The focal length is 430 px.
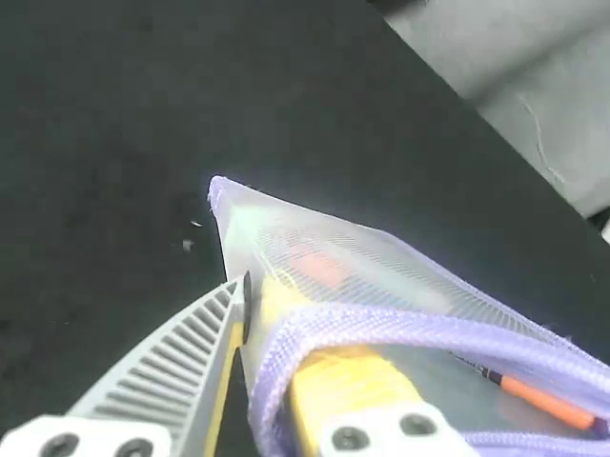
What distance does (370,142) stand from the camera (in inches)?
14.52

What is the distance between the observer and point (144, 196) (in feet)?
1.04

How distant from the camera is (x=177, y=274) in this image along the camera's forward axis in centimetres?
31.0

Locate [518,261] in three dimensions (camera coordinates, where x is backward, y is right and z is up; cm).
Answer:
(-38.1, 19.5, -3.4)

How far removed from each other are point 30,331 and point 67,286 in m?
0.04

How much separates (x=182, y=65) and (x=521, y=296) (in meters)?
0.34

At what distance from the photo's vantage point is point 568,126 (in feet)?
1.60

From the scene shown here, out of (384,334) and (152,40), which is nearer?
(384,334)

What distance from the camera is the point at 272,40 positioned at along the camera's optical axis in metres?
0.37

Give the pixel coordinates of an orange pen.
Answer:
(543,405)

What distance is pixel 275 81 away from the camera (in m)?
0.36

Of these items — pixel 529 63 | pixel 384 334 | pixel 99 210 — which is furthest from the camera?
pixel 529 63

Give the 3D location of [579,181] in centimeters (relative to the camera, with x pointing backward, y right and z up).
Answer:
(-52.3, 34.4, 5.0)

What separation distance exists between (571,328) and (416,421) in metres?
0.38

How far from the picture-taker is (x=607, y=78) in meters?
0.43

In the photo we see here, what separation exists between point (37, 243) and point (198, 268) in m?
0.11

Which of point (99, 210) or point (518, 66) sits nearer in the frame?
point (99, 210)

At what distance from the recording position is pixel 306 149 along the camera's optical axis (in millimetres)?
354
